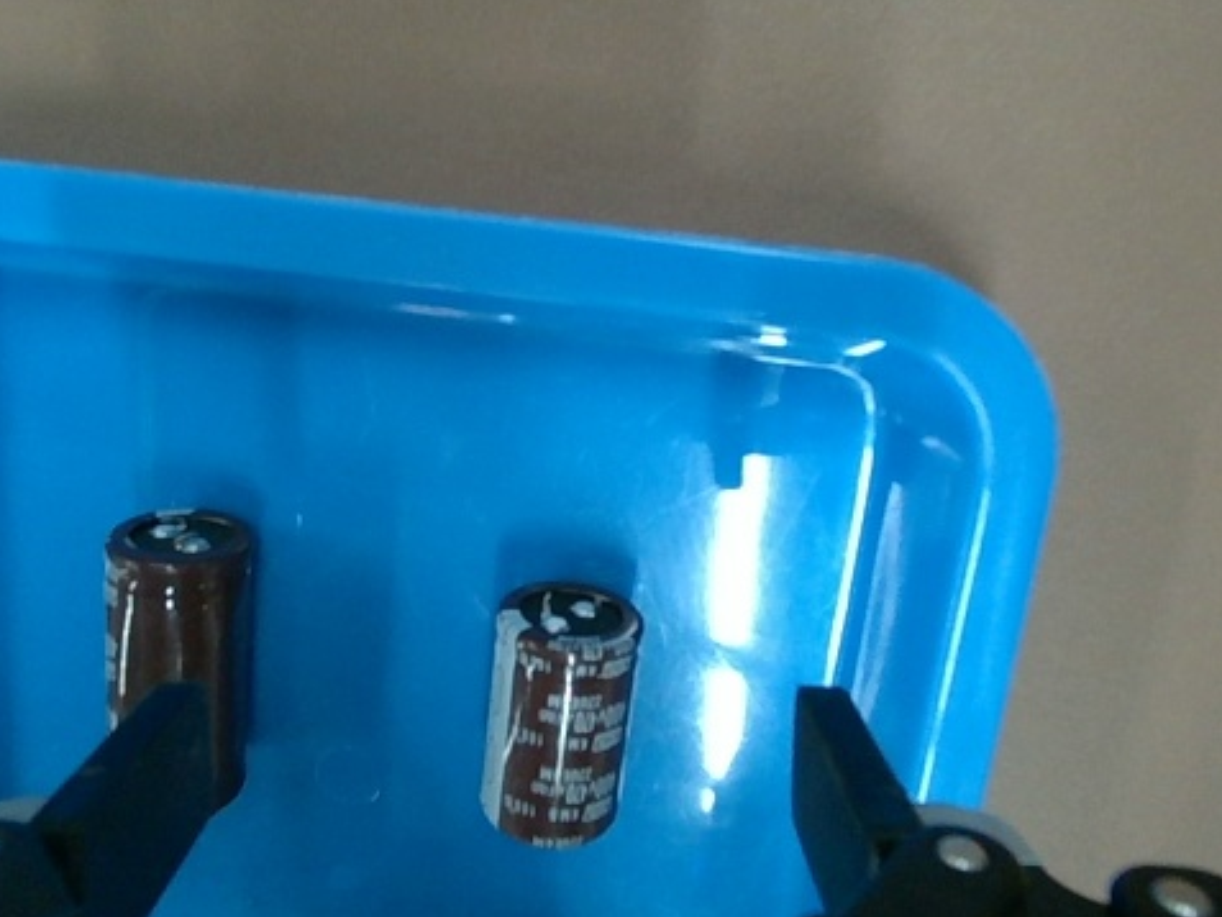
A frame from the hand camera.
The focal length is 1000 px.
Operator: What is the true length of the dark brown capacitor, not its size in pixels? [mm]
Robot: 52
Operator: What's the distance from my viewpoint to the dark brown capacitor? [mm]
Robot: 193
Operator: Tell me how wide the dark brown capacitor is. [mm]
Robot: 28
